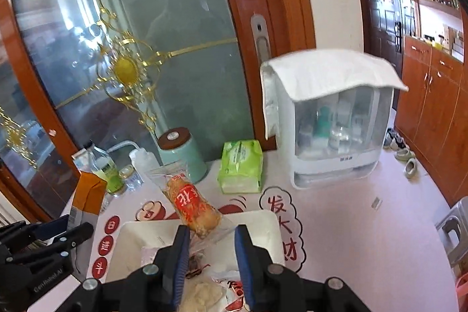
Which way must the cloth located at 332,71 move to reach the green tissue pack located at 241,167, left or right? Answer: Left
To head to the cloth located at 332,71, should the white bin located at 145,231 move down or up in the image? Answer: Up
Compared with the cloth located at 332,71, is the white bin located at 145,231 on the right or the left in the picture? Answer: Left
To get the cloth located at 332,71 over to the green tissue pack located at 241,167, would it have to move closer to the camera or farther from the camera? Answer: Farther
Looking at this image, is the green tissue pack located at 241,167 too wide for a gripper whose fingers open to 69 millimeters? Answer yes or no. Answer: Yes
